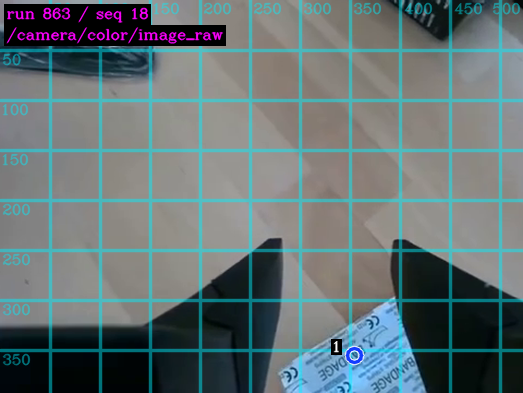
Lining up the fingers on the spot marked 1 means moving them 16 mm right and 97 mm down.
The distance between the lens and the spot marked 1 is 197 mm.
